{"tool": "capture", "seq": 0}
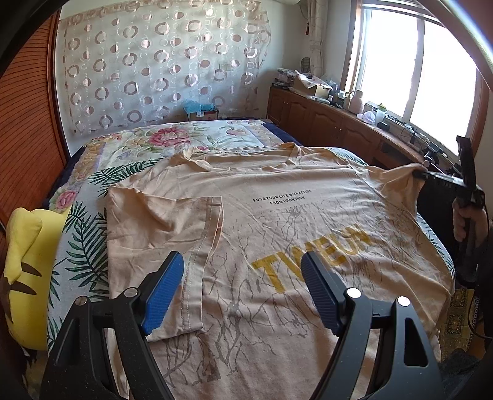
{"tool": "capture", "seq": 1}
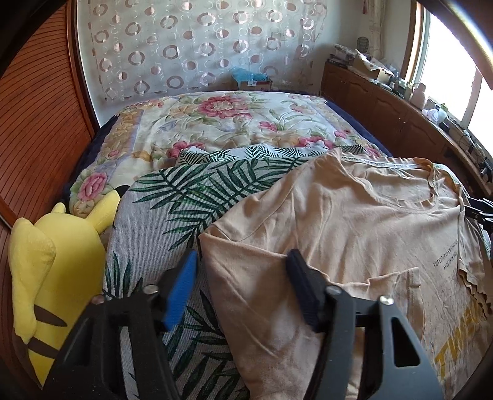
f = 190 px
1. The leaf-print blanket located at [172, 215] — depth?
14.3 centimetres
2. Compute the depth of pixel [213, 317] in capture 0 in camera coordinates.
14.3 centimetres
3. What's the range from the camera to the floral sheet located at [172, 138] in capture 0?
101.2 centimetres
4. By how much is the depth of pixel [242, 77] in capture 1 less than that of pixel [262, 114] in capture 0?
69.0 centimetres
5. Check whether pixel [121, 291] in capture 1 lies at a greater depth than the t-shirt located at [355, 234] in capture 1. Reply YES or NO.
NO
